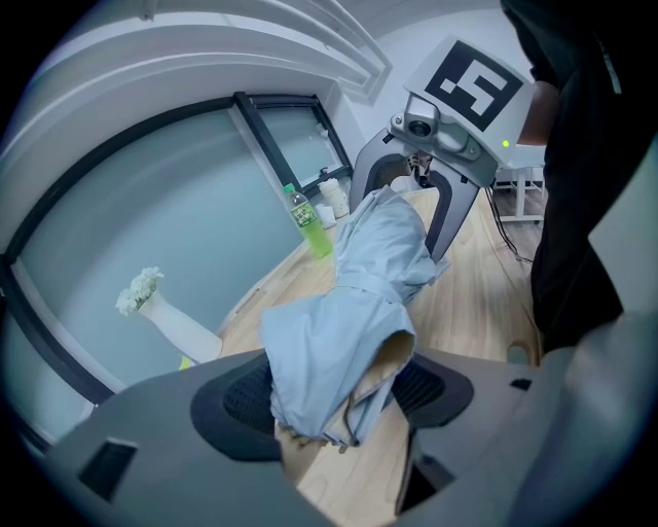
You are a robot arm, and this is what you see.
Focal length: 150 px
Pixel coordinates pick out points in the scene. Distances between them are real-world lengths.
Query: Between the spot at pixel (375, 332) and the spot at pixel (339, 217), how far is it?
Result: 71.4 centimetres
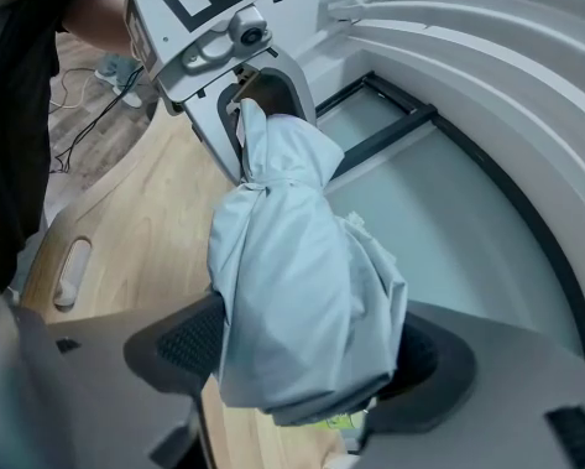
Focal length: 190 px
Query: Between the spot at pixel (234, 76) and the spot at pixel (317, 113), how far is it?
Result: 189.3 centimetres
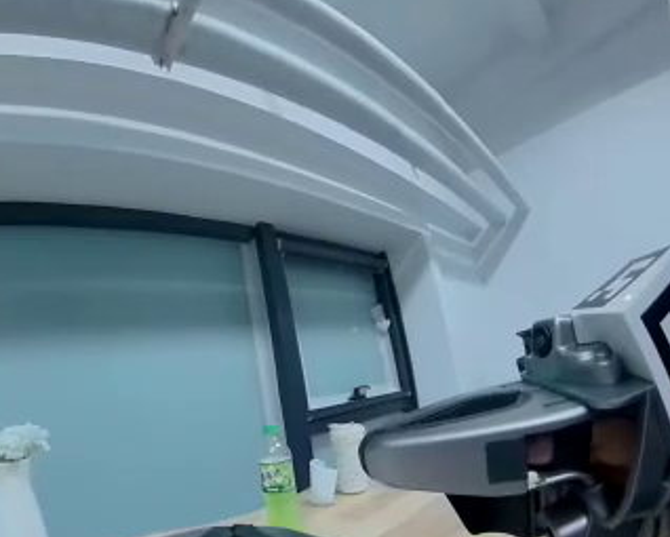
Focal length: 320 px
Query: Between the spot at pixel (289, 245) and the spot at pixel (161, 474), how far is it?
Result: 112.3 centimetres
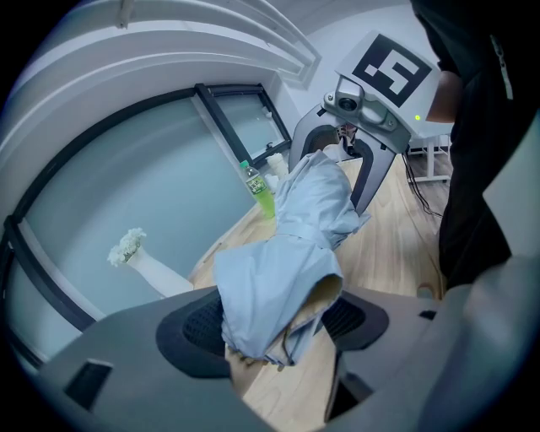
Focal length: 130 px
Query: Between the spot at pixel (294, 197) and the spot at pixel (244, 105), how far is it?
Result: 158.4 centimetres
